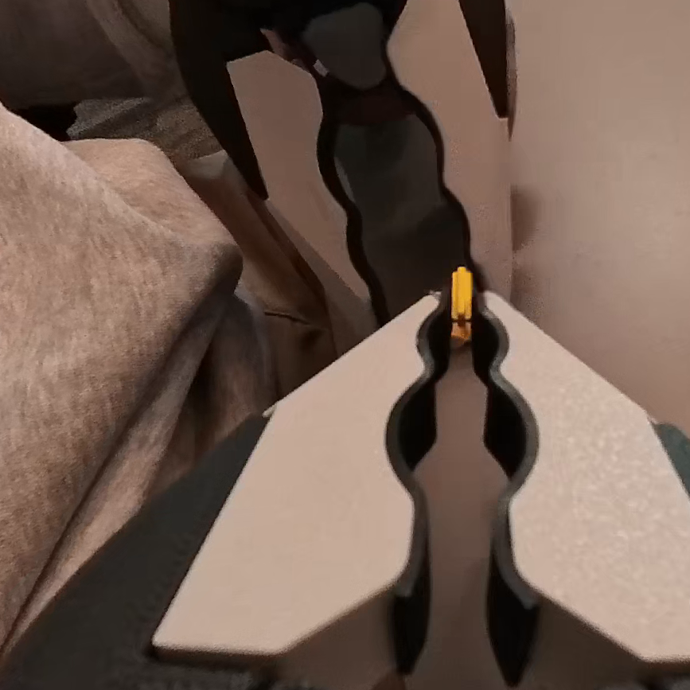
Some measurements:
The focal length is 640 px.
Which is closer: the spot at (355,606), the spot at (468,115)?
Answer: the spot at (355,606)
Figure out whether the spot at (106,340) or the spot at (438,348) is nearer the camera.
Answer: the spot at (438,348)
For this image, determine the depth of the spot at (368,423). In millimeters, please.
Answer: approximately 94 millimetres
